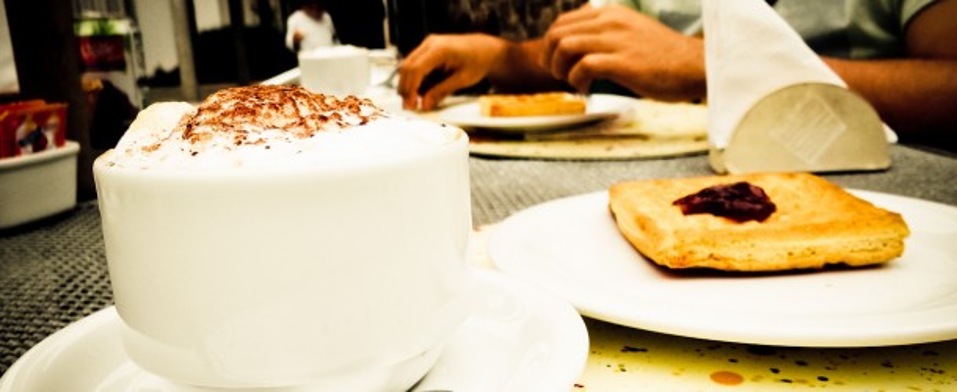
Taking its longest dimension, the napkin holder measures about 11.9 cm.
In the depth comparison of the napkin holder and the white coffee cup near (x=336, y=69), the closer one is the napkin holder.
The real-world distance between the napkin holder near (x=805, y=134) and the white coffee cup near (x=336, y=69) is approximately 48.3 cm.
